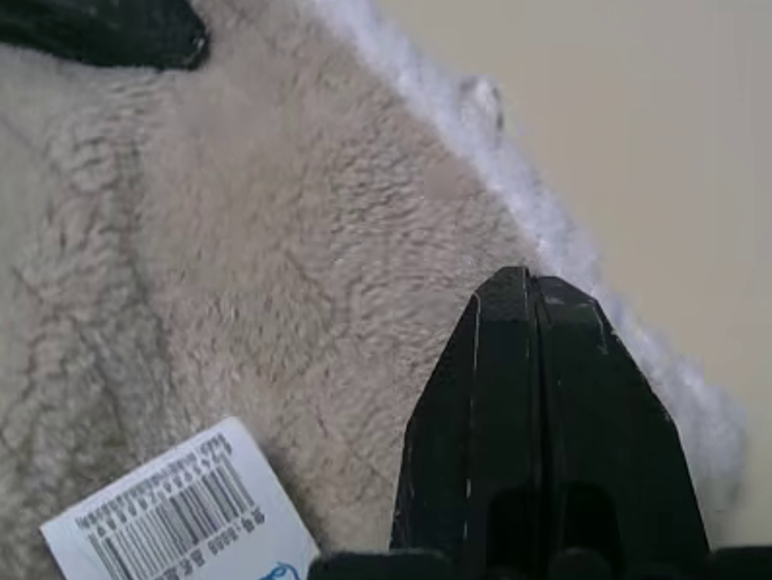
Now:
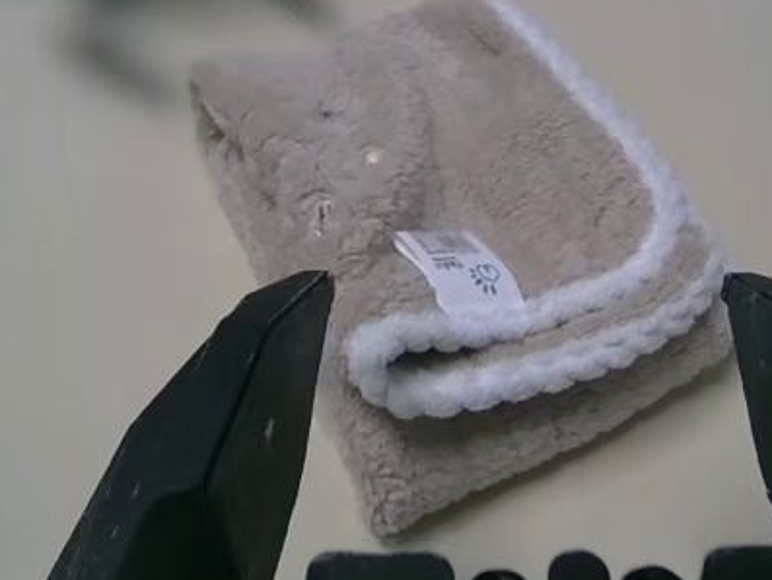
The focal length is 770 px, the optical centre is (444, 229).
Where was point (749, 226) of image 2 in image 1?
[725, 226]
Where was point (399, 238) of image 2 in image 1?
[68, 524]
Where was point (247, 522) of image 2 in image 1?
on the gripper
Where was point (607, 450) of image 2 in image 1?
out of view
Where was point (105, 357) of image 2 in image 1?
out of view
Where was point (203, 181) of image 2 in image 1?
out of view
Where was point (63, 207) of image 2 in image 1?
out of view
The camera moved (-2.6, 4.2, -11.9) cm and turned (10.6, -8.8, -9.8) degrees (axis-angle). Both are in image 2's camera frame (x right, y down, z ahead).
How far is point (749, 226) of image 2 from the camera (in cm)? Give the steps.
In image 1: (725, 226)
Lens distortion: small
Without the rotation = (725, 226) rotated by (-10.6, 8.8, 9.8) degrees = (860, 439)
Disparity in y = 439 - 226 = 213 px
Pixels from centre = 439 - 229 = 210 px
Depth = (focal length · move down - pixels from centre · move ahead) / disparity = (770 · 4.2 - 210 · (-11.9)) / 213 = (3234 - (-2499)) / 213 = 5733 / 213 = 26.9 cm
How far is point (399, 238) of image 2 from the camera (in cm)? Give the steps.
In image 1: (68, 524)
Lens distortion: small
Without the rotation = (68, 524) rotated by (-10.6, 8.8, 9.8) degrees = (125, 612)
Disparity in y = 612 - 238 = 374 px
Pixels from centre = 612 - 229 = 383 px
Depth = (focal length · move down - pixels from centre · move ahead) / disparity = (770 · 4.2 - 383 · (-11.9)) / 374 = (3234 - (-4557.7)) / 374 = 7791.7 / 374 = 20.8 cm
